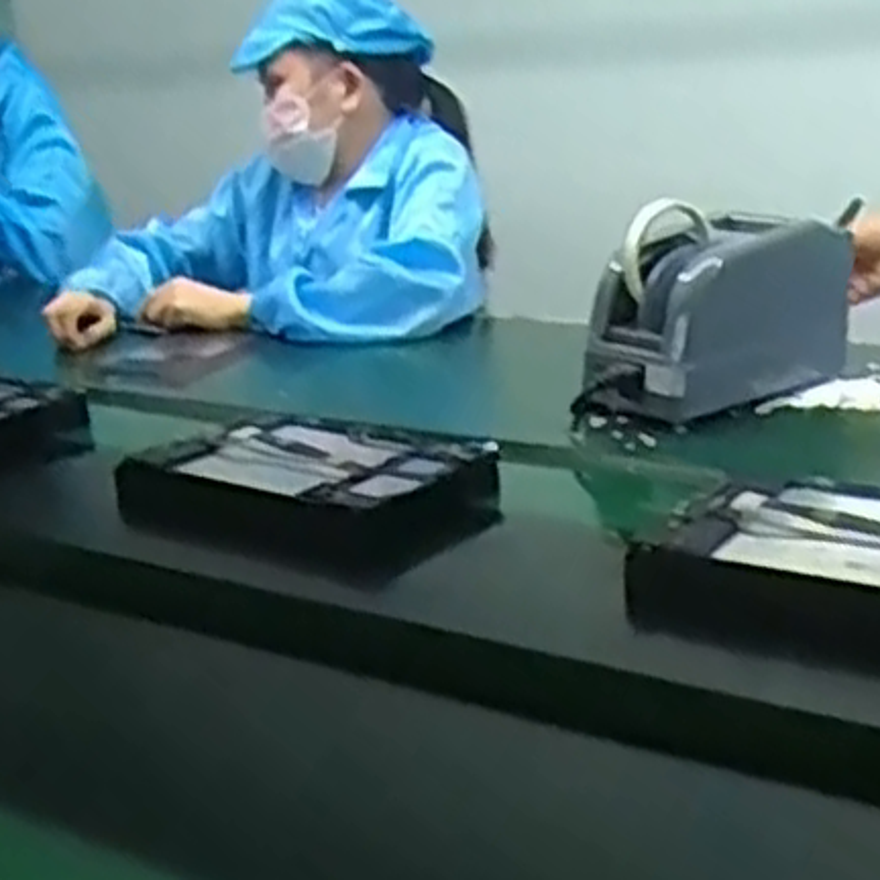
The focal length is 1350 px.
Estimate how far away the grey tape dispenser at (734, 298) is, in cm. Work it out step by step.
Opposite edges: (590, 312), (848, 311)
Real size: about 21.1 cm
Apparent size = sqrt((848 - 590)^2 + (312 - 311)^2) = 258 px
Distance from the camera = focal length * real size / apparent size = 1350 * 21.1 / 258 = 110.4 cm
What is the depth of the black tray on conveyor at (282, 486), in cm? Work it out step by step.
Opposite edges: (116, 467), (495, 516)
Real size: about 28.7 cm
Apparent size = sqrt((495 - 116)^2 + (516 - 467)^2) = 382 px
Distance from the camera = focal length * real size / apparent size = 1350 * 28.7 / 382 = 101.4 cm
